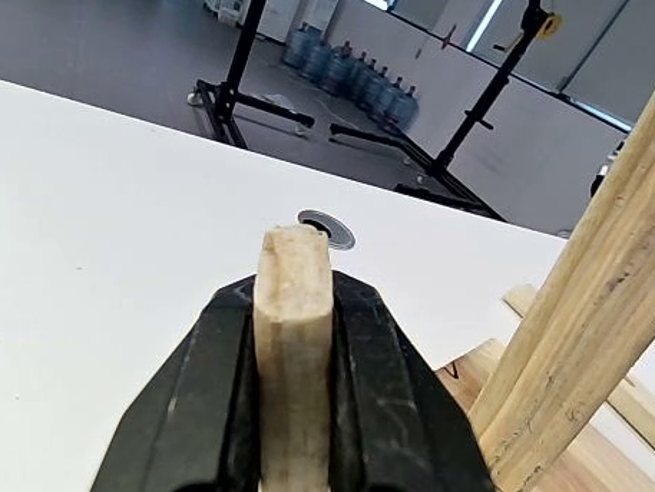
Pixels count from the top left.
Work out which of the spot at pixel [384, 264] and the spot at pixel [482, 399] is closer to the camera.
The spot at pixel [482, 399]
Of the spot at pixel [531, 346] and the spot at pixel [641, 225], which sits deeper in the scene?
The spot at pixel [531, 346]
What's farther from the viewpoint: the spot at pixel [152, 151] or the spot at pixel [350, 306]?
The spot at pixel [152, 151]
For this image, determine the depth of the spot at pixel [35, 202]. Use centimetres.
About 26.2 centimetres
